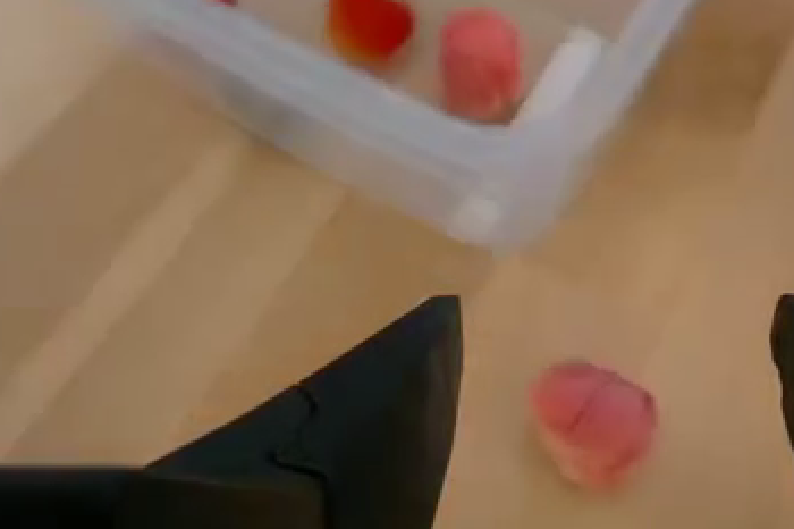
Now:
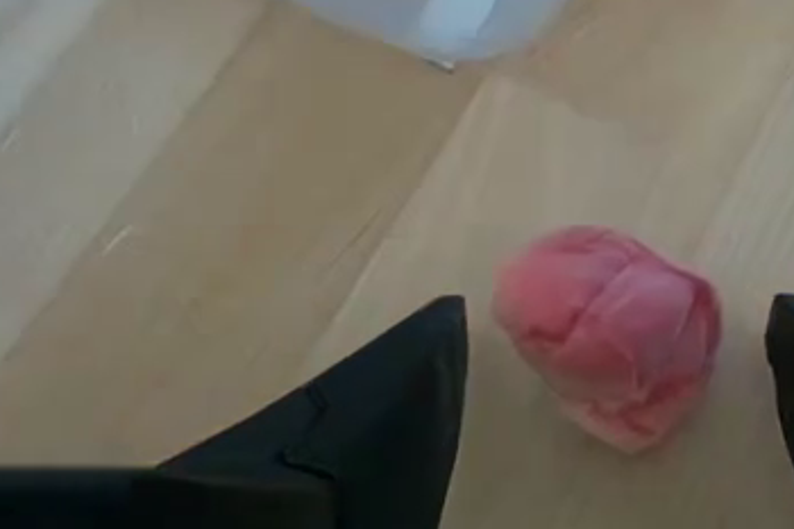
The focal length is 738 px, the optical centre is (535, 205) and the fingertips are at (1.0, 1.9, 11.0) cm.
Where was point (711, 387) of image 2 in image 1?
[651, 460]
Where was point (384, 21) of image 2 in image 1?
[431, 212]
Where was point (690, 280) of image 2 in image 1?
[641, 392]
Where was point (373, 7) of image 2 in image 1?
[423, 202]
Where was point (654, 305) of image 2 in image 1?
[621, 410]
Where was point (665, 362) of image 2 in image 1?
[627, 440]
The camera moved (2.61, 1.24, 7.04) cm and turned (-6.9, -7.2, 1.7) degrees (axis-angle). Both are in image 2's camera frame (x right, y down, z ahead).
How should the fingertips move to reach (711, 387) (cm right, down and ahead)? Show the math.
Match in image 1: (651, 460)
Lens distortion: small
Corrected for the turn = (651, 460) rotated by (6.9, 7.2, -1.7) degrees = (749, 365)
Disparity in x = 749 - 711 = 38 px
Pixels from centre = 749 - 535 = 214 px
Depth = (focal length * move right - pixels from centre * move ahead) / disparity = (738 * 2.61 - 214 * 7.04) / 38 = (1926.18 - 1506.56) / 38 = 419.62 / 38 = 11.0 cm
Right of the camera = (x - centre x) * depth / focal length = (711 - 535) * 11.0 / 738 = 2.6 cm
Down from the camera = (y - centre y) * depth / focal length = (387 - 205) * 11.0 / 738 = 2.7 cm
Offset = (right, down, depth) - fingertips = (2.6, 2.7, 11.0) - (1.0, 1.9, 11.0) = (1.6, 0.8, 0.0) cm
Between the fingers? yes
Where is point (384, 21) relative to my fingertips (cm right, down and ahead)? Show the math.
Match in image 1: (431, 212)
Lens distortion: small
Corrected for the turn = (431, 212) rotated by (6.9, 7.2, -1.7) degrees = (523, 125)
Disparity in x = 523 - 384 = 139 px
Pixels from centre = 523 - 535 = -12 px
Depth = (focal length * move right - pixels from centre * move ahead) / disparity = (738 * 2.61 - (-12) * 7.04) / 139 = (1926.18 - (-84.48)) / 139 = 2010.66 / 139 = 14.5 cm
Right of the camera = (x - centre x) * depth / focal length = (384 - 535) * 14.5 / 738 = -3.0 cm
Down from the camera = (y - centre y) * depth / focal length = (21 - 205) * 14.5 / 738 = -3.6 cm
Offset = (right, down, depth) - fingertips = (-3.0, -3.6, 14.5) - (1.0, 1.9, 11.0) = (-4.0, -5.5, 3.5) cm
Between the fingers? no
